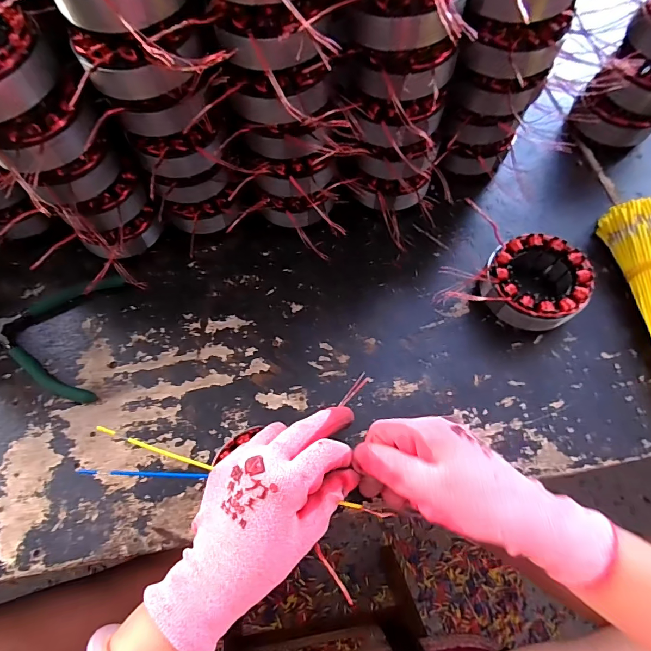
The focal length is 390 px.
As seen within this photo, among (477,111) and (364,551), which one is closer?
(477,111)

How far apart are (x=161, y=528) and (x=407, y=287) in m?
0.314

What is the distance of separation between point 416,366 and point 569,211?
0.250 metres

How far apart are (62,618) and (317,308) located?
16.43 inches

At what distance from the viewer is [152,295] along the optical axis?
1.285 ft

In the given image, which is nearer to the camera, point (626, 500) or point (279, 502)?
point (279, 502)

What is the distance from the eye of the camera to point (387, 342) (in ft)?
1.239

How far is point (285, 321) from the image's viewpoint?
384mm

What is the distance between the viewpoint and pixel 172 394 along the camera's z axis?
13.55 inches

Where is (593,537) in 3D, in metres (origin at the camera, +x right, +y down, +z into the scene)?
(0.145, 0.117, 0.215)

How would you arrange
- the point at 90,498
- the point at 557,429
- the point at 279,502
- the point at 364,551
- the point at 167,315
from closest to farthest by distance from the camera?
the point at 279,502, the point at 90,498, the point at 557,429, the point at 167,315, the point at 364,551

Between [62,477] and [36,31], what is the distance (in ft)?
1.079

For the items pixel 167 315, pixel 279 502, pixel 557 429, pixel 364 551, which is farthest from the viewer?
pixel 364 551

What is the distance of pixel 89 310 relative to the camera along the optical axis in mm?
383

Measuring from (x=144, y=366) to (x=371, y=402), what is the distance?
0.215 m

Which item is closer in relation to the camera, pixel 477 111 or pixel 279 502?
pixel 279 502

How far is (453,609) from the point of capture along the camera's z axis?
2.434ft

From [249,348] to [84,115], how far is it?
0.745 ft

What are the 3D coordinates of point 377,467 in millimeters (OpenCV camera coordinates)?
(34, 96, 254)

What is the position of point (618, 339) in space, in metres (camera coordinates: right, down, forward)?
(0.271, 0.016, 0.387)

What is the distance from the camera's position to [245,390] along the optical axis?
1.144 ft

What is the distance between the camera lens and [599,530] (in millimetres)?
218

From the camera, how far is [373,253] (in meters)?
0.424
